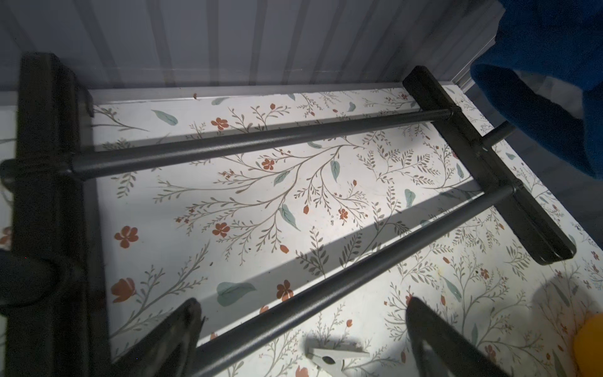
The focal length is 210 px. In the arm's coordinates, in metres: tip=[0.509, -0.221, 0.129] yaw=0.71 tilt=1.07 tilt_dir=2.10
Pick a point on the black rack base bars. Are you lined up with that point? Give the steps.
Black rack base bars: pixel (260, 143)
Where the gripper would land if lowered vertically: (269, 317)
Error right in the picture ≈ -0.023 m
Error up in the picture ≈ 0.151 m
Picture right, in the arm's axes = (cos(yaw), sin(yaw)) = (cos(0.71), sin(0.71)) = (0.758, 0.652)
Picture up, in the arm's axes = (-sin(yaw), cos(yaw)) = (-0.652, 0.758)
Move = error right * picture right + error up * picture up = -0.023 * (0.758, 0.652) + 0.151 * (-0.652, 0.758) = (-0.116, 0.099) m
New position = tip + move = (0.509, -0.221) + (-0.116, 0.099) = (0.393, -0.122) m
Distance to move = sqrt((-0.116)^2 + 0.099^2) = 0.153 m
Lined up (within 0.02 m)? 0.153 >= 0.02, so no
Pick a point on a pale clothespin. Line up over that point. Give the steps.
Pale clothespin: pixel (336, 357)
Where the gripper would land if lowered vertically: (269, 317)
Error right in the picture ≈ 0.064 m
Error up in the picture ≈ -0.025 m
Picture right, in the arm's axes = (cos(yaw), sin(yaw)) = (cos(0.71), sin(0.71)) = (0.758, 0.652)
Picture up, in the arm's axes = (-sin(yaw), cos(yaw)) = (-0.652, 0.758)
Move = error right * picture right + error up * picture up = 0.064 * (0.758, 0.652) + (-0.025) * (-0.652, 0.758) = (0.065, 0.023) m
New position = tip + move = (0.509, -0.221) + (0.065, 0.023) = (0.574, -0.198) m
Distance to move = sqrt(0.065^2 + 0.023^2) = 0.069 m
Already lined up (within 0.02 m)? 0.069 >= 0.02, so no
